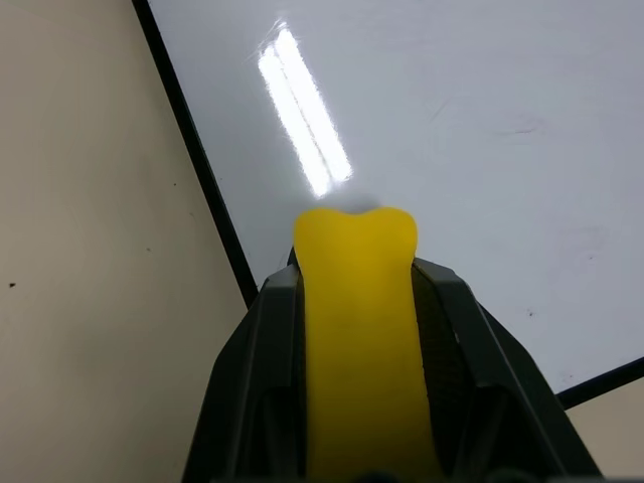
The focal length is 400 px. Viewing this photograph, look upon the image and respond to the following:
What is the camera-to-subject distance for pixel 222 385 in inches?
2.48

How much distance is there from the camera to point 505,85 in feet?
0.378

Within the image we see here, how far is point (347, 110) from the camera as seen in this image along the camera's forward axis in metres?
0.115

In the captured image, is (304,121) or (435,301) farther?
(304,121)

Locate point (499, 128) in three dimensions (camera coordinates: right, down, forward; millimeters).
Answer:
(53, -33, 114)

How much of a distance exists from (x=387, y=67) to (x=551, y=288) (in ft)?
0.252

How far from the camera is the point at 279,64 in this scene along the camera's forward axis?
0.377 ft

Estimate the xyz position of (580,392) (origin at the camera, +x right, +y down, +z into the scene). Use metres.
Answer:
(0.065, 0.038, 0.097)

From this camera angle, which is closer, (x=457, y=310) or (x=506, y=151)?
(x=457, y=310)

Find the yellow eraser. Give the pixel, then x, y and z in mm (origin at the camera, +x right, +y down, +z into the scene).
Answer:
(357, 333), at (8, 19, 82)

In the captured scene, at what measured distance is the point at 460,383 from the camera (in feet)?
0.209

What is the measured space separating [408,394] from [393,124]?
0.074 metres

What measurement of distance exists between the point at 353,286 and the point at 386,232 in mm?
16

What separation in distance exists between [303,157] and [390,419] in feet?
0.234

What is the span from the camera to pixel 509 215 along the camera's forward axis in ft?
0.359

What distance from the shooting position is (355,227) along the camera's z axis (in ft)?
0.308

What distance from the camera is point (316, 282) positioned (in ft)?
0.286
